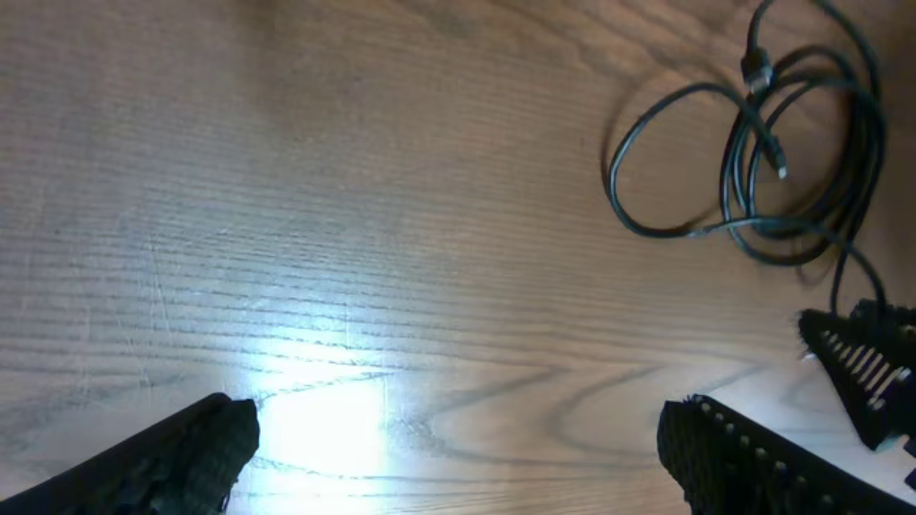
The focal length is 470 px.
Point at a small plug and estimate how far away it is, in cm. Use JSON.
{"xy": [754, 62], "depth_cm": 27.6}
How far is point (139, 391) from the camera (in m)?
0.223
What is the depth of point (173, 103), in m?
0.193
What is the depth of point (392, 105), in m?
0.222
